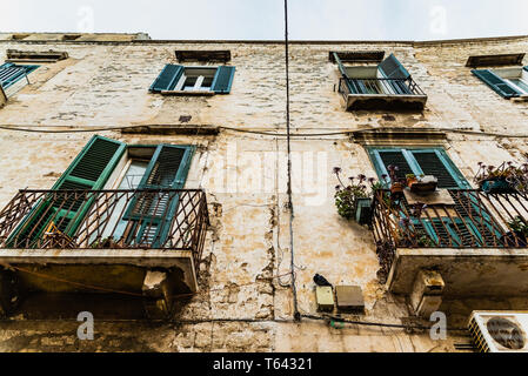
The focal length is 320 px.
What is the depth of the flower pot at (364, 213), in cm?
450.0
